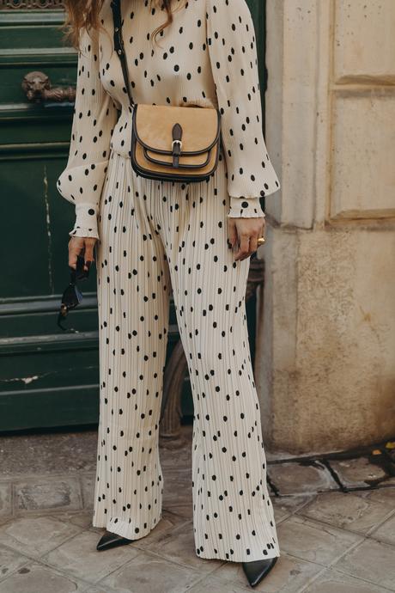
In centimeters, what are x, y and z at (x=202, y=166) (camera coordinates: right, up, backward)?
(1, 35, -260)

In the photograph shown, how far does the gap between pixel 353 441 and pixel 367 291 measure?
1.99 feet

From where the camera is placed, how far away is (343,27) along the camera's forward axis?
337 cm

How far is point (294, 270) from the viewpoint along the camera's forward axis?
358cm

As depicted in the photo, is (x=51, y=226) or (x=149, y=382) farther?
(x=51, y=226)

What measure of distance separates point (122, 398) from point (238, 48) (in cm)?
114

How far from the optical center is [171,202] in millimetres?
2760

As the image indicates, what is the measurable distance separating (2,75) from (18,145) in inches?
10.6

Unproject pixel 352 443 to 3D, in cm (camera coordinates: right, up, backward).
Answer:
(61, -58, -378)

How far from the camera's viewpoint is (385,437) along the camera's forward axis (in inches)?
151

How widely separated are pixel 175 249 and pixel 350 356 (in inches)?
45.3

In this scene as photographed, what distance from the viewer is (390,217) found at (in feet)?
11.8

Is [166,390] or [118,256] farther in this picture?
[166,390]

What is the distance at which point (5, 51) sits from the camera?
3.60m

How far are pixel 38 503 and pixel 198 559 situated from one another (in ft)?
2.31

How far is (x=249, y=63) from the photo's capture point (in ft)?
8.62

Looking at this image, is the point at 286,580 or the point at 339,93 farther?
the point at 339,93

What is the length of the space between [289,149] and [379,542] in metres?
1.41

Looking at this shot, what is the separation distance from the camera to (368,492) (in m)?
3.46

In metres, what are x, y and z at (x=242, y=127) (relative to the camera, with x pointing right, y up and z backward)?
(0.13, 0.47, -2.66)

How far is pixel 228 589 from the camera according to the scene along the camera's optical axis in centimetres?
282
